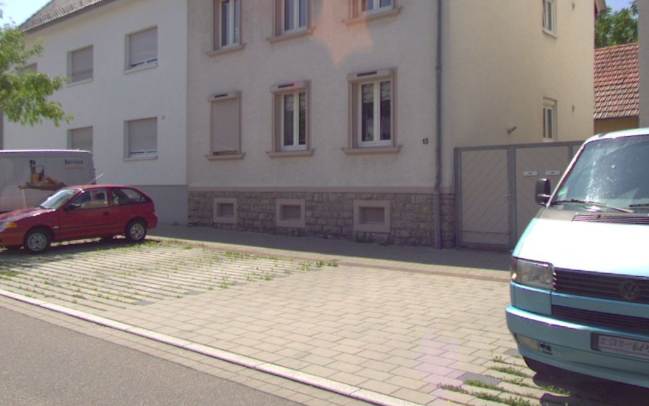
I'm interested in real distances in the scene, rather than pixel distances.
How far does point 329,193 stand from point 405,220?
2175 millimetres

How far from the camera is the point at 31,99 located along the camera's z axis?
12.6 m

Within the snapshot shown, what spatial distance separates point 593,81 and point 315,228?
35.4 feet

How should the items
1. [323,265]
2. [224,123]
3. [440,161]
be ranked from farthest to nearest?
[224,123] > [440,161] > [323,265]

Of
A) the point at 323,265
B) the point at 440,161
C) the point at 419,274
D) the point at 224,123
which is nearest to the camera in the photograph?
the point at 419,274

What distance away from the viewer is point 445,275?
9.73 meters

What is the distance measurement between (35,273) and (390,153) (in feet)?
23.9

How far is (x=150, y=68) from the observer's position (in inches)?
773

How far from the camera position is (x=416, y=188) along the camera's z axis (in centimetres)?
1297

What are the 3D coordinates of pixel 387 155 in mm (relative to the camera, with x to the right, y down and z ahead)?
(1360, -1011, 13355)

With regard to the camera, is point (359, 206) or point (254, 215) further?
point (254, 215)

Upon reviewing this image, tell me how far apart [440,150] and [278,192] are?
15.9 ft

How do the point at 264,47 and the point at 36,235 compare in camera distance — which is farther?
the point at 264,47

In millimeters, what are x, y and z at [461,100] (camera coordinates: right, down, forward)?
(2853, -2075, 12752)

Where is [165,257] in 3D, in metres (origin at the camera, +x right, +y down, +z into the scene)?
(-3.20, 1.08, 12.47)

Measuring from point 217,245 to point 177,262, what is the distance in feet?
9.21

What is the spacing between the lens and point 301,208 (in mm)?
15164

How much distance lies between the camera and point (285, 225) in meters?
15.5

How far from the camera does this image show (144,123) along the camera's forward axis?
65.4ft

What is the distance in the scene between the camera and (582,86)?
61.1ft

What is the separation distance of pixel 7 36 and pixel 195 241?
6.51m

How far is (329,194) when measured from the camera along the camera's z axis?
14.5m
